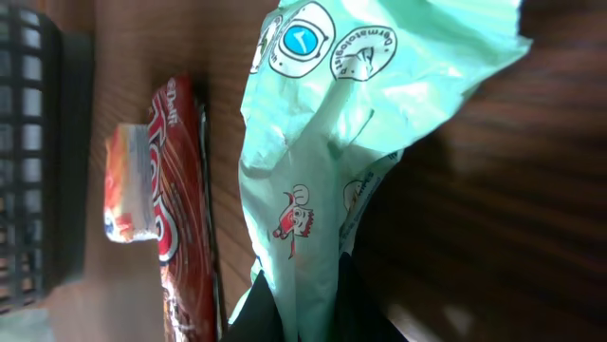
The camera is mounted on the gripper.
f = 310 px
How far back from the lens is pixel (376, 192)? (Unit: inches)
Pixel (376, 192) sits about 3.8 inches away.
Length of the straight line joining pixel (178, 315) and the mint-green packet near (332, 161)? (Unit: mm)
Approximately 124 millimeters.
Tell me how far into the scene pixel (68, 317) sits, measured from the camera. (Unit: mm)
Looks like 492 millimeters.
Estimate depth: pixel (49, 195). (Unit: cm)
Depth: 34.0 centimeters.
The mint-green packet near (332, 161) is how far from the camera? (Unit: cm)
The camera is 7.9 centimeters from the mint-green packet near (332, 161).
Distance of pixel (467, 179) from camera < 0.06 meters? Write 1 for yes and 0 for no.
0
